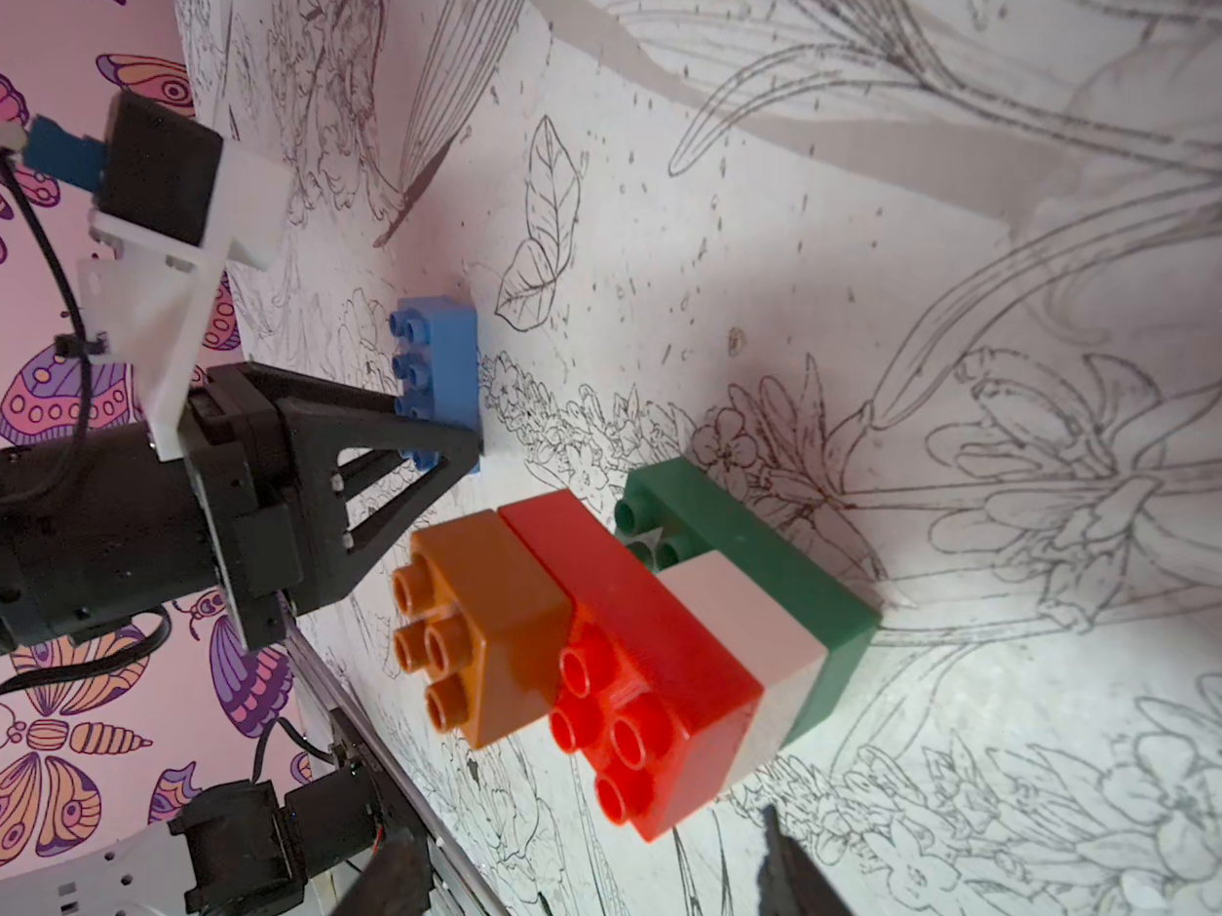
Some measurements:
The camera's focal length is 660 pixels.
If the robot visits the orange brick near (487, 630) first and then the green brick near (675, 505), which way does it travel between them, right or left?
Right

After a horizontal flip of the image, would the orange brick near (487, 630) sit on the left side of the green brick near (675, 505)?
No

